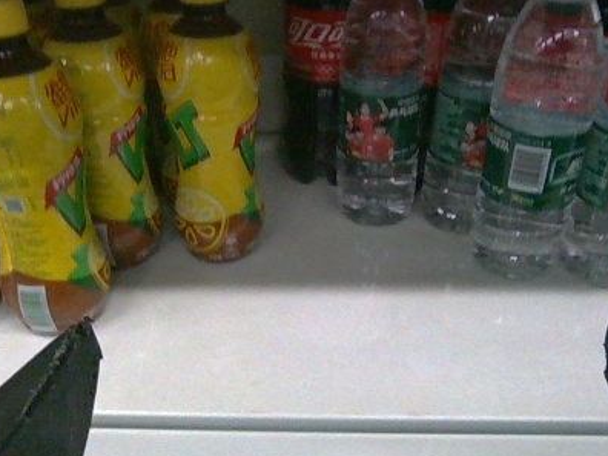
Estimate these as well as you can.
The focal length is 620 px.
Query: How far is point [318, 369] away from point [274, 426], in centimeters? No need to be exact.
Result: 5 centimeters
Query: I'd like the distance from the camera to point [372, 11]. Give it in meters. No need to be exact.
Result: The camera is 0.42 meters from point [372, 11].
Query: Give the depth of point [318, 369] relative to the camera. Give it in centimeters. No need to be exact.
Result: Roughly 37 centimeters.
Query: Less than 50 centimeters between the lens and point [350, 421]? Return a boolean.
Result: True
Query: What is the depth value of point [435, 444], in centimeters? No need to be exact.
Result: Roughly 34 centimeters from the viewpoint.
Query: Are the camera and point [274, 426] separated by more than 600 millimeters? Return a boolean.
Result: False
